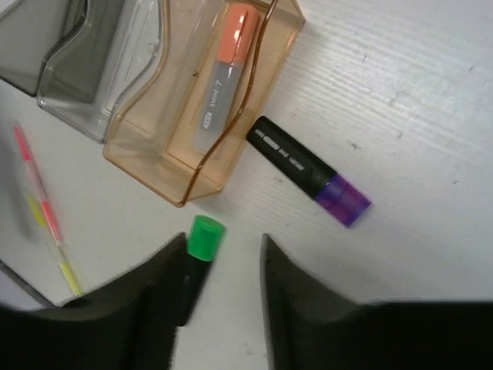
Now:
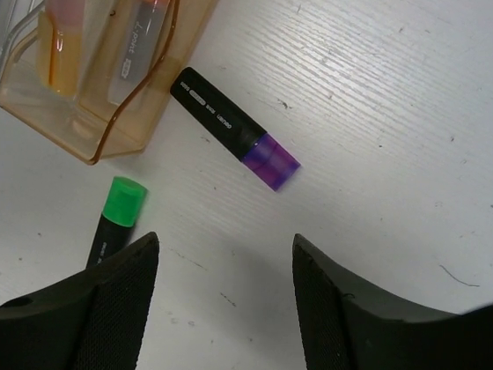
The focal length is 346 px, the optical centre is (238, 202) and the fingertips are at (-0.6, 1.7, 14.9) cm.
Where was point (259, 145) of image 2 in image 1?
[331, 184]
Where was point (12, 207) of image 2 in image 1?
[108, 242]
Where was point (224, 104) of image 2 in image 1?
[295, 148]
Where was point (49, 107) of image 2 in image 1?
[144, 158]
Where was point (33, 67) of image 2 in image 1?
[132, 124]
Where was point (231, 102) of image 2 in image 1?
[302, 146]
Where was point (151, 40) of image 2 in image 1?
[229, 94]
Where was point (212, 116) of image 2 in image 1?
[285, 159]
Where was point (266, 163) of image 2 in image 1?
[337, 201]
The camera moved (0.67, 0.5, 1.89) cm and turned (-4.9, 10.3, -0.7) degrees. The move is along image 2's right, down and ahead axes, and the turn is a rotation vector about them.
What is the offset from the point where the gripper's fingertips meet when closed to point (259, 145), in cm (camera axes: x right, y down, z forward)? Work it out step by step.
In image 1: (331, 184)
Lens distortion: small
With the camera's turn undone = (331, 184) rotated by (4.9, -10.3, 0.7) degrees = (268, 156)
Parallax in y = 156 - 145 = 11 px
Pixels from centre = 156 - 202 = -46 px
Depth = (focal length × move down - pixels from centre × move ahead) / parallax = (346 × 0.5 - (-46) × 1.89) / 11 = (173 - (-86.94)) / 11 = 259.94 / 11 = 23.6 cm
Right of the camera = (x - centre x) × depth / focal length = (259 - 238) × 23.6 / 346 = 1.4 cm
Down from the camera = (y - centre y) × depth / focal length = (145 - 202) × 23.6 / 346 = -3.9 cm
From the fingertips = (right, down, depth) - fingertips = (1.4, -3.9, 23.6) - (-0.6, 1.7, 14.9) = (2.0, -5.6, 8.7) cm
Between the fingers? no
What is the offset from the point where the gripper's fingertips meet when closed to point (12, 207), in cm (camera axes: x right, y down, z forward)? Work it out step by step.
In image 1: (108, 242)
Lens distortion: small
With the camera's turn undone = (108, 242) rotated by (4.9, -10.3, 0.7) degrees = (32, 212)
Parallax in x = 32 - 12 = 20 px
Pixels from centre = 32 - 238 = -206 px
Depth = (focal length × move right - pixels from centre × move ahead) / parallax = (346 × 0.67 - (-206) × 1.89) / 20 = (231.82 - (-389.34)) / 20 = 621.16 / 20 = 31.1 cm
Right of the camera ≈ -20.6 cm
Down from the camera ≈ 0.4 cm
From the fingertips = (right, down, depth) - fingertips = (-20.6, 0.4, 31.1) - (-0.6, 1.7, 14.9) = (-20.0, -1.3, 16.2) cm
Between the fingers? no
